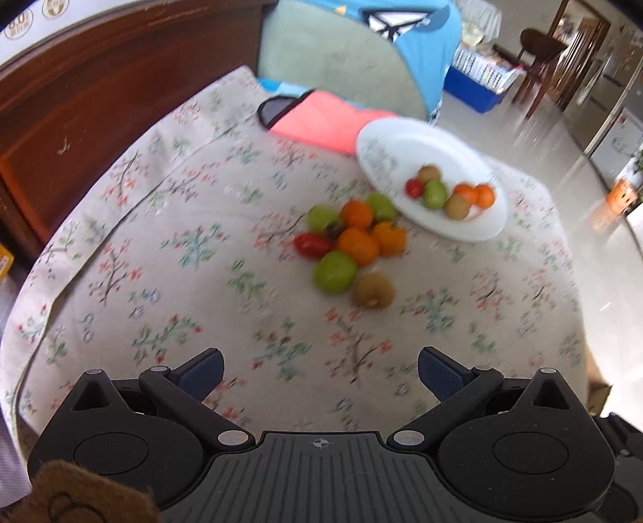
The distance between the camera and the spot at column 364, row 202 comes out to 10.8 inches.
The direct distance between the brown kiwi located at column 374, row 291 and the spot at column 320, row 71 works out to 16.4 inches.
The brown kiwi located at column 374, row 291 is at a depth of 8.5 inches.
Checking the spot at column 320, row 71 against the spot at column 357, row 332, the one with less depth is the spot at column 357, row 332.
